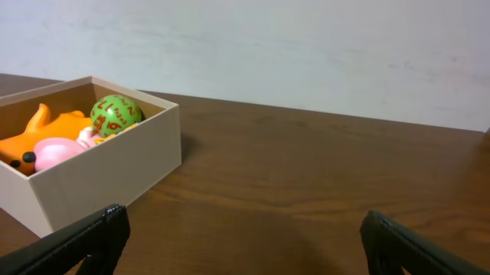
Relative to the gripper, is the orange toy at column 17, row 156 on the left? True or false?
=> True.
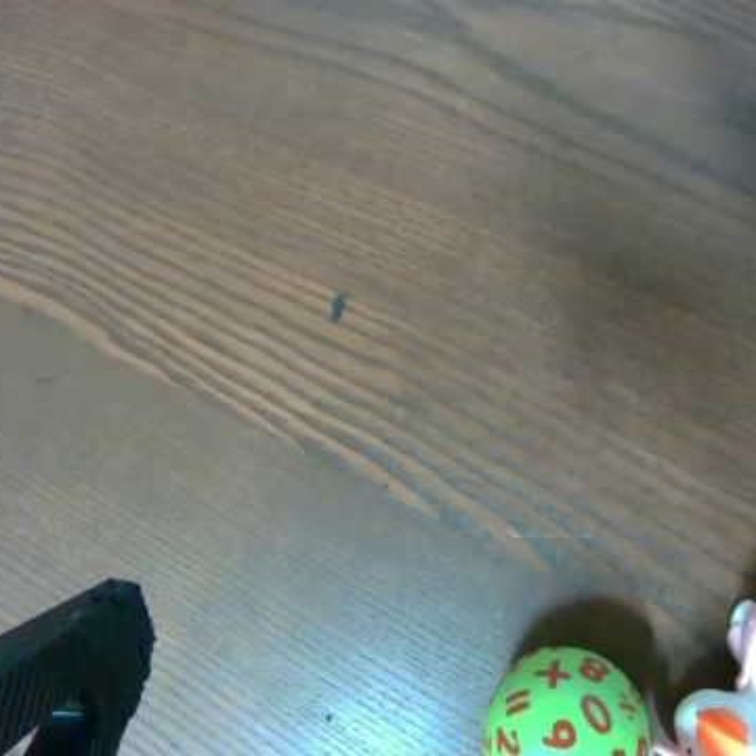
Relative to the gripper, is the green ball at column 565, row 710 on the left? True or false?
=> False.
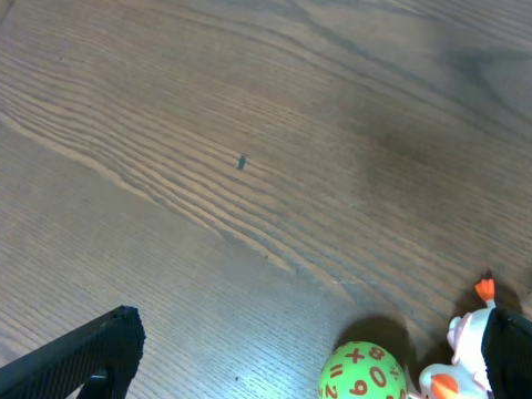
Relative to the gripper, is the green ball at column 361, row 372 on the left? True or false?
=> False.
